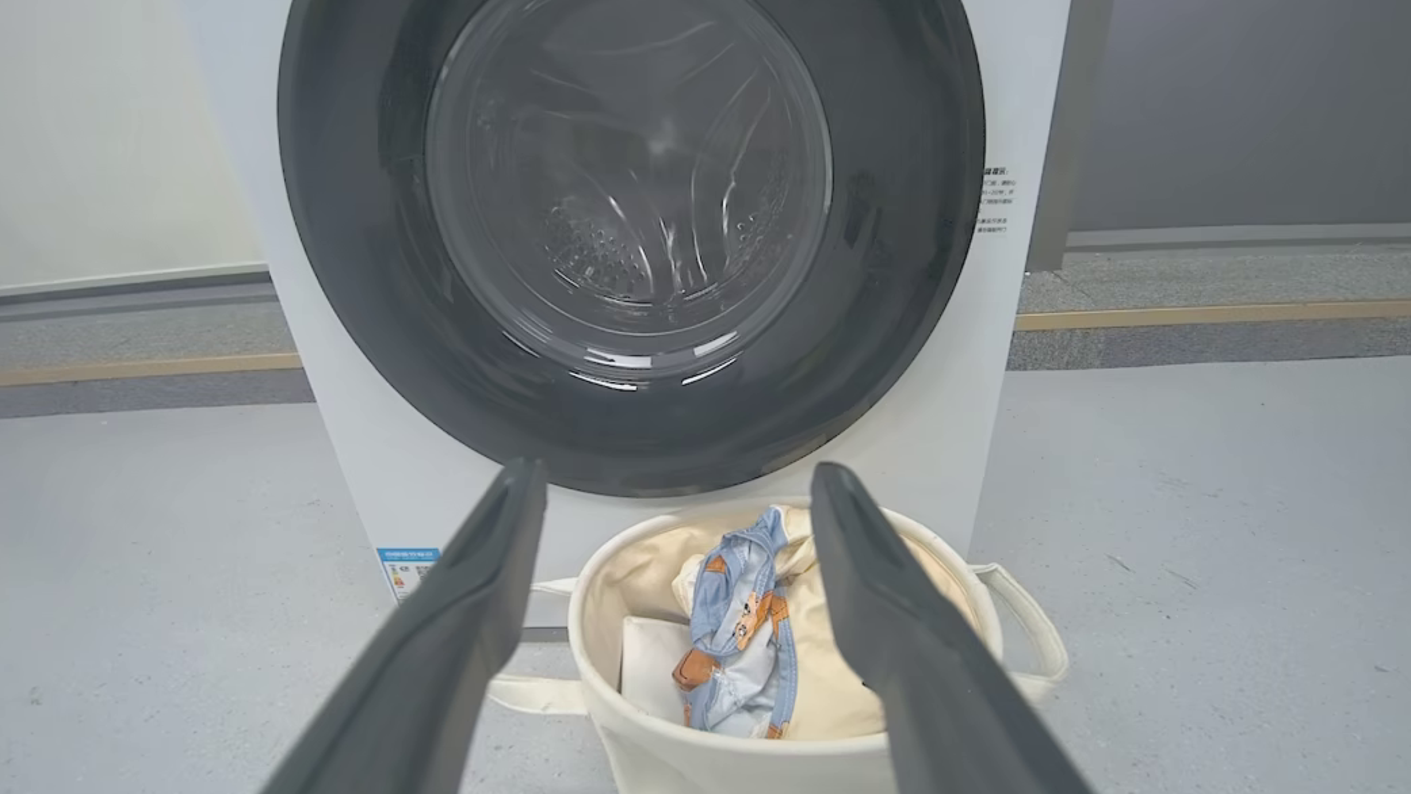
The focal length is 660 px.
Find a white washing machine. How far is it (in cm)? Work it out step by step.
Pixel: (639, 163)
Opposite edges: (270, 265), (1023, 265)
Span in pixels = 1023 - 270 = 753 px
True span ≈ 59.9 cm
Depth = focal length * true span / span in pixels = 660 * 59.9 / 753 = 52.5 cm
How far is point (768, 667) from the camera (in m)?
0.494
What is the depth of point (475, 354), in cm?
54.7
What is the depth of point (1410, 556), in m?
0.786
